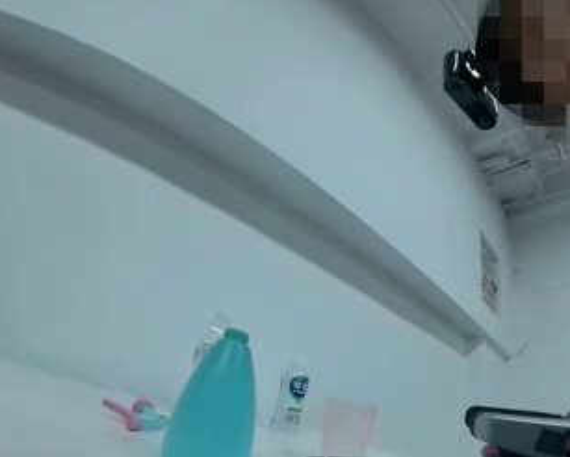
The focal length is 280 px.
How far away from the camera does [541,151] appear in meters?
1.895

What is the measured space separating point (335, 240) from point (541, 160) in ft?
7.583

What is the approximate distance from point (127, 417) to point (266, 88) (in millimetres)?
961

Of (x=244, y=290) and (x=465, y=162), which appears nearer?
(x=244, y=290)

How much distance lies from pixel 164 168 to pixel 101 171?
172mm

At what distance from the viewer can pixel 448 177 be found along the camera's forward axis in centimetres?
165.7

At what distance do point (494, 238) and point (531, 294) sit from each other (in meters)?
0.629

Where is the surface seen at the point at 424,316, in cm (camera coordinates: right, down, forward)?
(73.6, 43.5, 131.4)

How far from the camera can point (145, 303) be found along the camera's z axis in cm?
66.4

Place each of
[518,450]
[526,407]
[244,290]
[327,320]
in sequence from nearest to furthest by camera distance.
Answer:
[518,450] < [244,290] < [327,320] < [526,407]

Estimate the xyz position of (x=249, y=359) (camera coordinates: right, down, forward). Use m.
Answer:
(-0.036, 0.122, 0.247)

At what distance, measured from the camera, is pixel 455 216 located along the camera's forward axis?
156.2cm

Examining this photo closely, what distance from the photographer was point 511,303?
6.389 ft

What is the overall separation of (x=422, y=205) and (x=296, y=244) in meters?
0.735

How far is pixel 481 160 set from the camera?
2.216 m

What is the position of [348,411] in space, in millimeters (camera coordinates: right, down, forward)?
(75, 222, 288)

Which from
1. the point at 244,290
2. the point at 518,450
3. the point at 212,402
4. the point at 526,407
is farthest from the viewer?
the point at 526,407

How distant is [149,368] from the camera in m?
0.604

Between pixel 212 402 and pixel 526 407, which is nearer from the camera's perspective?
pixel 212 402

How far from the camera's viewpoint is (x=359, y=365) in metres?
0.967

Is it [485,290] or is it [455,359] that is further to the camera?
[485,290]

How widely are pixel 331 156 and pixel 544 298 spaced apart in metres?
2.271

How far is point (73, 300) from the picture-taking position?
57.9cm
